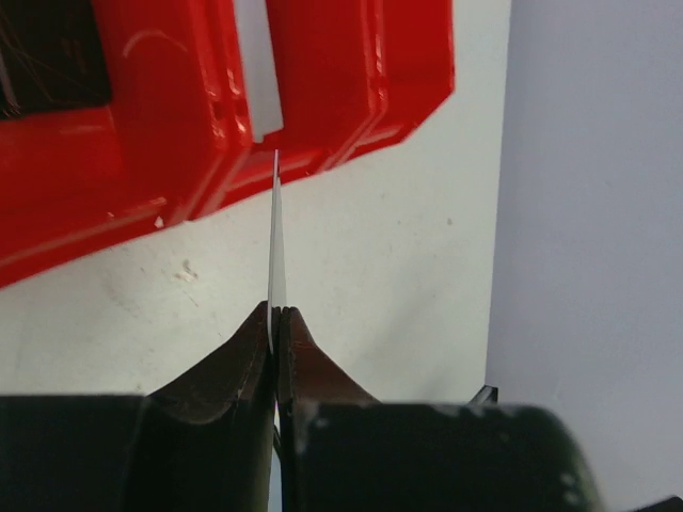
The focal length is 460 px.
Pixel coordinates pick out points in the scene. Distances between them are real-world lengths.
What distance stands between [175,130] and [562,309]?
0.721m

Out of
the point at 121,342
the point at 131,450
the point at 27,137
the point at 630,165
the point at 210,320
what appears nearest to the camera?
the point at 131,450

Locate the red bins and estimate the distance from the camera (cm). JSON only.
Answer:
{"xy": [59, 204], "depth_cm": 20.2}

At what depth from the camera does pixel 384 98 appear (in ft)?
0.927

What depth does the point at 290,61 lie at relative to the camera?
306 millimetres

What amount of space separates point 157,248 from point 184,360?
3.06 inches

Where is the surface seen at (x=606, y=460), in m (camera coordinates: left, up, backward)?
(-0.429, -0.333, -0.786)

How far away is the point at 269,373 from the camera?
0.107 m

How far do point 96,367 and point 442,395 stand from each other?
1.737 feet

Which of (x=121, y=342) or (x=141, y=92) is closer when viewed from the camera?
(x=141, y=92)

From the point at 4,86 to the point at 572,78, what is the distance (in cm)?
71.5

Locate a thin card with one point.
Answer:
(278,245)

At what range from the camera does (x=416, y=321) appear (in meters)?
0.567

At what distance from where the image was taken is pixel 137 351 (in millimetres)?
261

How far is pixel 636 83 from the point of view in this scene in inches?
25.54

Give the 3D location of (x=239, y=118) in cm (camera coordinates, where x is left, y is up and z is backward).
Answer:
(4.4, 5.9, -19.5)

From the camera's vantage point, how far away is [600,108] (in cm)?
67.7

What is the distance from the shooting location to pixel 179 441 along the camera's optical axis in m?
0.042
